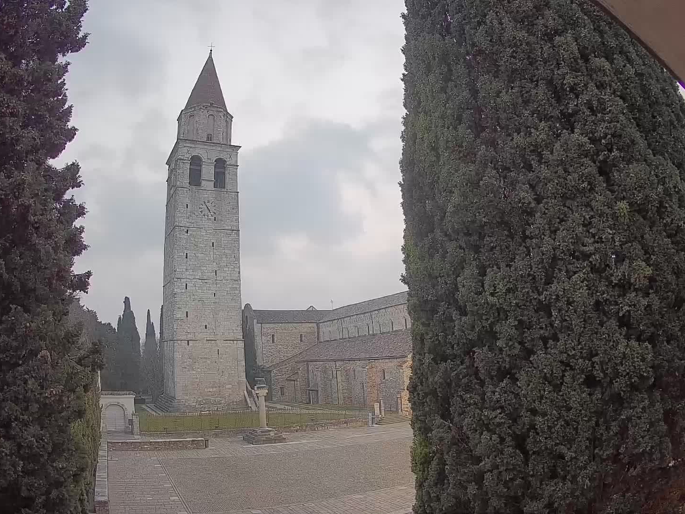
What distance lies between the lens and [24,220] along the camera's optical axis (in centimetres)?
419

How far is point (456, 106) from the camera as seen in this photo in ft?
18.0

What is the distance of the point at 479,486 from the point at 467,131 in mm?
3405

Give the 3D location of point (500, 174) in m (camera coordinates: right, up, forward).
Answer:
(1.53, 0.80, 5.11)

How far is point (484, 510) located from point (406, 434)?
20.0 meters

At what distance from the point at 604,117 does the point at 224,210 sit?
33620 millimetres

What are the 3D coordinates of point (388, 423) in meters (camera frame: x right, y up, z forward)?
(2.52, -9.01, 28.54)

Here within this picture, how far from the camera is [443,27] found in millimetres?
6035

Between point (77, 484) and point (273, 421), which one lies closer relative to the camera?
point (77, 484)

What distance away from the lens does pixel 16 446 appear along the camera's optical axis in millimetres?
3845

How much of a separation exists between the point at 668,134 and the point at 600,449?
2987mm

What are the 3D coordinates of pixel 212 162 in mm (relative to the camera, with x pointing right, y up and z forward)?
(-8951, 6529, 36473)

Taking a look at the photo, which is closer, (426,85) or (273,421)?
(426,85)

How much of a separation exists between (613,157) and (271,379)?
41.4 m

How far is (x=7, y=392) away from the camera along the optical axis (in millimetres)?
3871

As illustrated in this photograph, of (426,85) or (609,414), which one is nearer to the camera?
(609,414)

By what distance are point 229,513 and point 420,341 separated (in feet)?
27.7

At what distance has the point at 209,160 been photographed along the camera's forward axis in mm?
36349

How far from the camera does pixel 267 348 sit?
47308 millimetres

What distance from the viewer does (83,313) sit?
27569 mm

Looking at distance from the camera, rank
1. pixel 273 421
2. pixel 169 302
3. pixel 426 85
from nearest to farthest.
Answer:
pixel 426 85, pixel 273 421, pixel 169 302

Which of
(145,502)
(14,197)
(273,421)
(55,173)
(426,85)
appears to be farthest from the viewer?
(273,421)

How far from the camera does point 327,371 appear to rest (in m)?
39.0
